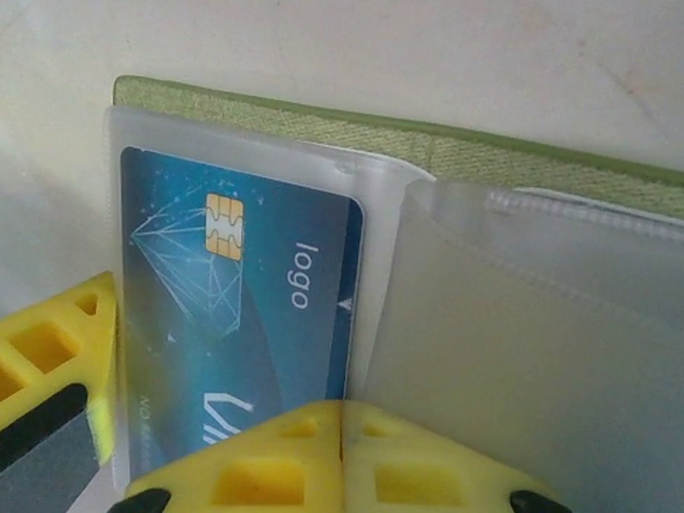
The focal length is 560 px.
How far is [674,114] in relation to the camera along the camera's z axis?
6.7cm

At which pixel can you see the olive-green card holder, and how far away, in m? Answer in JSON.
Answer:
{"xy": [562, 167], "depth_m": 0.075}

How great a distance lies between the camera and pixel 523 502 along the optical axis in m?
0.06

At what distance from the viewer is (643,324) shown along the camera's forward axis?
2.93 inches

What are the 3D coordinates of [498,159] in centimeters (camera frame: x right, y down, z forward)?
(2.2, -1.4, 7.9)

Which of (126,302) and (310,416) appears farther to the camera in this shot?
(126,302)

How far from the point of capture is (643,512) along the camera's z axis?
0.08 metres

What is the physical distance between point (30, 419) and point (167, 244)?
42mm

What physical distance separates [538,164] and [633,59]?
17 millimetres

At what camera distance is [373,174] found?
0.296 ft

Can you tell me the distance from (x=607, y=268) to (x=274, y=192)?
0.183 feet

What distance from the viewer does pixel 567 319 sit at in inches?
3.13

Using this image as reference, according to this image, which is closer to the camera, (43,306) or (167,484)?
(167,484)

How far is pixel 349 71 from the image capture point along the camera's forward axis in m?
0.09

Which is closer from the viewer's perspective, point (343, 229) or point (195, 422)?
point (343, 229)

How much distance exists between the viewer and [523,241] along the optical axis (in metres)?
0.08

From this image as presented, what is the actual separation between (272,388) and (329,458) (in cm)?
4.2

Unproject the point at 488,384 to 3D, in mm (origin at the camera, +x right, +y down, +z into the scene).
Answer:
(23, 20, 89)
